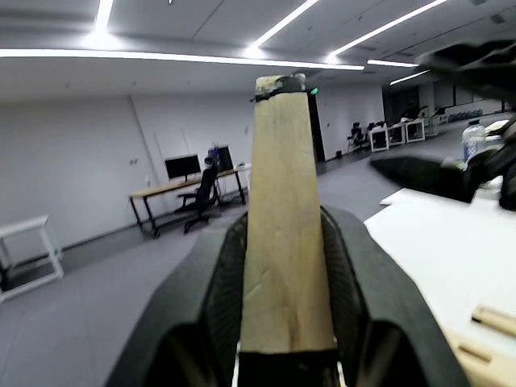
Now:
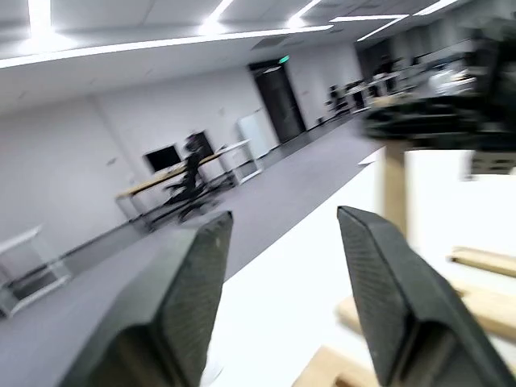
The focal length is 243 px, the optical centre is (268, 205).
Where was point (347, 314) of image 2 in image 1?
hidden
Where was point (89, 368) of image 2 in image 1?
on the gripper
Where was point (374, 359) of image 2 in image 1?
on the gripper
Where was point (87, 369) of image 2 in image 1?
on the gripper
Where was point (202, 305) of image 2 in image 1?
on the gripper
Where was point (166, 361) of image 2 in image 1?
on the gripper
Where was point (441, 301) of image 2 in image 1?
on the gripper
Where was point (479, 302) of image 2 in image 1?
[500, 369]
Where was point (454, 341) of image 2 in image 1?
on the gripper
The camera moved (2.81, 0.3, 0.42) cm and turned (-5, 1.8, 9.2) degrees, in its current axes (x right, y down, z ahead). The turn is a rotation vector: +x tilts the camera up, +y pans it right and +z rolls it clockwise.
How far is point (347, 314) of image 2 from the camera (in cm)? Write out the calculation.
Match in image 1: hidden, so can't triangulate
Depth by eye ≈ 31.7 cm
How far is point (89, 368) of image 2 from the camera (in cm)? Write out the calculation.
Match in image 1: it moves with the camera, so can't triangulate
Depth by eye ≈ 4.5 cm
